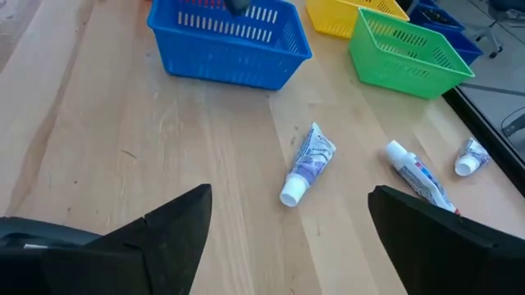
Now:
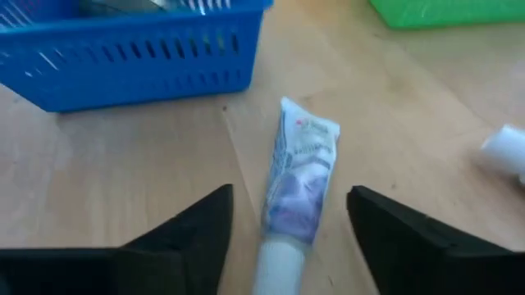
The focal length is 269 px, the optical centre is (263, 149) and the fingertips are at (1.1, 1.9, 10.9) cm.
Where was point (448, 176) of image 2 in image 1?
[367, 158]
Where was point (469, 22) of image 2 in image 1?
[397, 91]
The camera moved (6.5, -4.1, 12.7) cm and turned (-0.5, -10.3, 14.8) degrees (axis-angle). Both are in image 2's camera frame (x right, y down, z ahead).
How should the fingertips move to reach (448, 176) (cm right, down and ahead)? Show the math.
Match in image 1: (367, 158)
Lens distortion: small
With the camera's turn undone = (367, 158) rotated by (0.5, 10.3, -14.8) degrees = (425, 120)
Disparity in y = 120 - 176 = -56 px
Pixels from centre = 120 - 149 = -29 px
Depth = (focal length × move down - pixels from centre × move ahead) / disparity = (269 × (-4.1) - (-29) × 12.7) / (-56) = (-1102.9 - (-368.3)) / (-56) = -734.6 / (-56) = 13.1 cm
Right of the camera = (x - centre x) × depth / focal length = (448 - 263) × 13.1 / 269 = 9.0 cm
Down from the camera = (y - centre y) × depth / focal length = (176 - 149) × 13.1 / 269 = 1.3 cm
Offset = (right, down, depth) - fingertips = (9.0, 1.3, 13.1) - (1.1, 1.9, 10.9) = (7.9, -0.6, 2.2) cm
Would the fingertips close on that exact spot? no
